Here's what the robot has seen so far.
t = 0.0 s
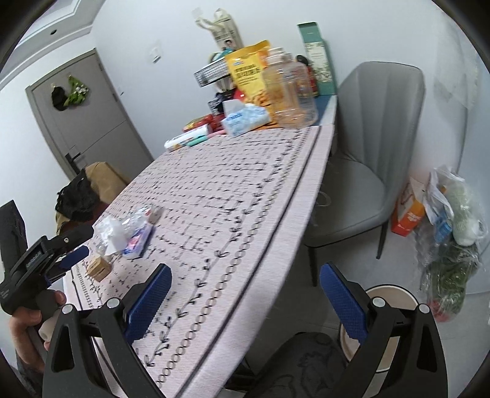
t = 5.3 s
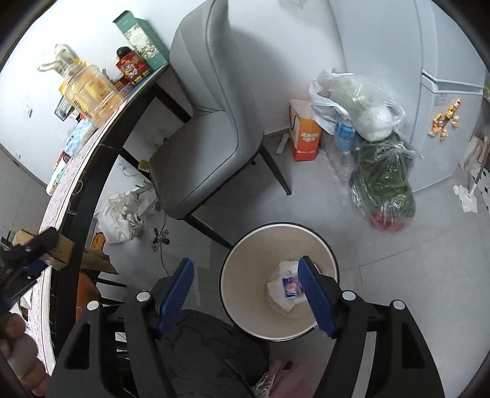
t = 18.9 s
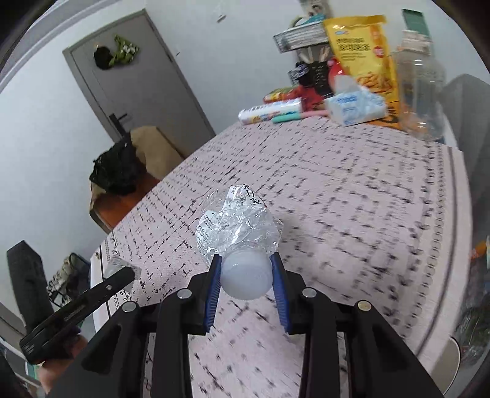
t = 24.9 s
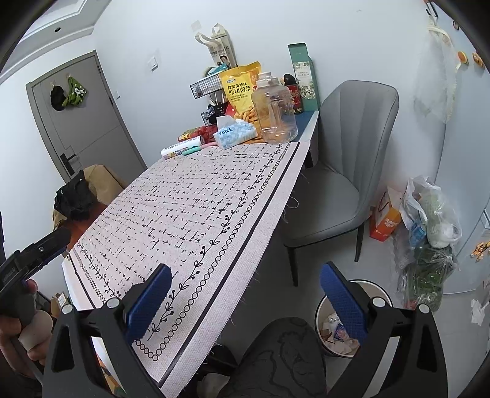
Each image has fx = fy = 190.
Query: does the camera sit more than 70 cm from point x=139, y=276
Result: No
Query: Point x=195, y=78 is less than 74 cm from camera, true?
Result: No
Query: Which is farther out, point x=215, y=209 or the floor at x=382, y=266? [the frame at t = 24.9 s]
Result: The floor at x=382, y=266
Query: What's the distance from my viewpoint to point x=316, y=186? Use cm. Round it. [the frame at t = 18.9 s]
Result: 27 cm
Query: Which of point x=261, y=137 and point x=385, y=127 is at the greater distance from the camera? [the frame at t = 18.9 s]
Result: Point x=261, y=137
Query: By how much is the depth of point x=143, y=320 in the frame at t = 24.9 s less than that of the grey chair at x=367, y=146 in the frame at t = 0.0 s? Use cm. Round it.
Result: 58 cm
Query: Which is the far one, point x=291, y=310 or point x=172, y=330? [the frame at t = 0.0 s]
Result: Point x=291, y=310
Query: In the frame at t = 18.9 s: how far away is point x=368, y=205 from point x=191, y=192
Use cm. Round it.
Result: 34 cm
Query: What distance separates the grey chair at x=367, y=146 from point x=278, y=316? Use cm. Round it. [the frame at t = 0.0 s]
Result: 89 cm
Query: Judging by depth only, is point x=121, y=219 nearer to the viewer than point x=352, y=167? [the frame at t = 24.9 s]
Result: Yes
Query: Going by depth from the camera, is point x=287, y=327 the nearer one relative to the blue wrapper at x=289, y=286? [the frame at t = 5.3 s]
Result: Yes
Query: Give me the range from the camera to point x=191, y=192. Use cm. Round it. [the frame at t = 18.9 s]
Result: 40 cm
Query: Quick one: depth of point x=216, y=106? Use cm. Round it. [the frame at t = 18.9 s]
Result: 151 cm
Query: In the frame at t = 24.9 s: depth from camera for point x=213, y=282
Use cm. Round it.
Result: 26 cm
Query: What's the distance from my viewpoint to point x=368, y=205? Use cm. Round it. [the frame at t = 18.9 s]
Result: 21 cm
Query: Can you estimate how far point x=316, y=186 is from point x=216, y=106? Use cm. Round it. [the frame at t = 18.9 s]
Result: 158 cm
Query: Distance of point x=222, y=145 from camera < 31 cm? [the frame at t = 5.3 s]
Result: No
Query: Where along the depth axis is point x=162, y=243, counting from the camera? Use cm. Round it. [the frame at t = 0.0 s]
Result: 30 cm
